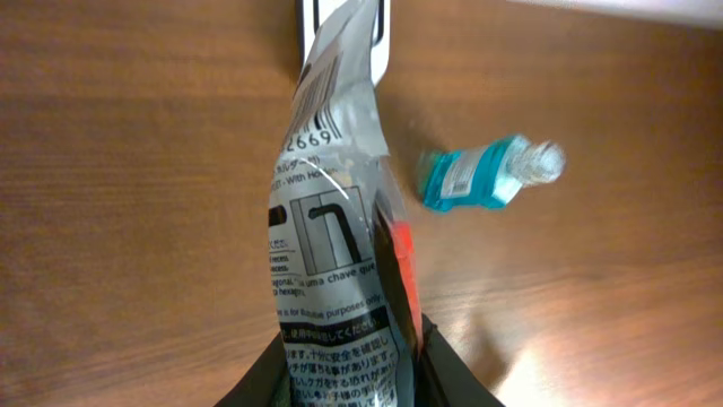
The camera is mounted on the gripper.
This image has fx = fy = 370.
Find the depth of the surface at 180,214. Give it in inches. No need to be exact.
Roughly 15 inches from the viewpoint.
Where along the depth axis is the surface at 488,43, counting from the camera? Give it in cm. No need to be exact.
52 centimetres.
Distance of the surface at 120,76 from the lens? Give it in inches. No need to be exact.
Somewhere near 14 inches.
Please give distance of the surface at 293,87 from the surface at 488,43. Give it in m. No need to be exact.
Approximately 0.30 metres.
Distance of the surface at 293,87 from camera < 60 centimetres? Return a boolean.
True
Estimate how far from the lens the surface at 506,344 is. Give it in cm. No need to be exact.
That's 51 centimetres.
